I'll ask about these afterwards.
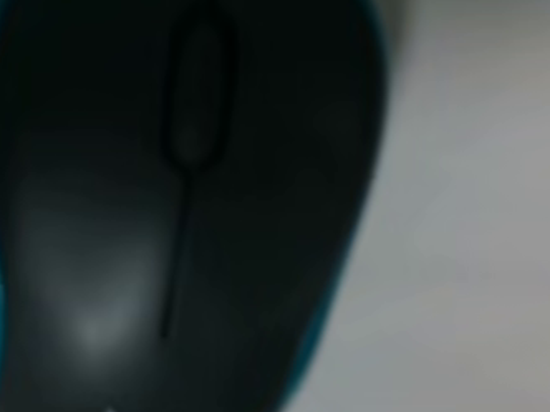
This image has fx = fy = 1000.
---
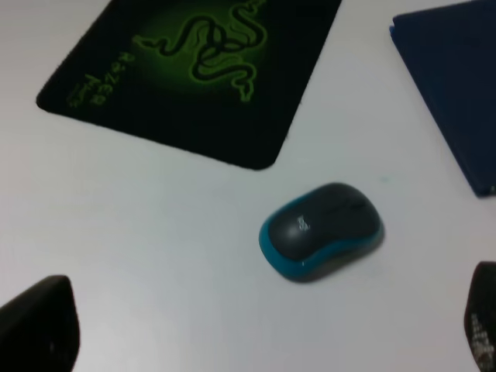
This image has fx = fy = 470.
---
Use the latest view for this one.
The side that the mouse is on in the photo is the right.
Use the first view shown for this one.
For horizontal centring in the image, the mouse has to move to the right.
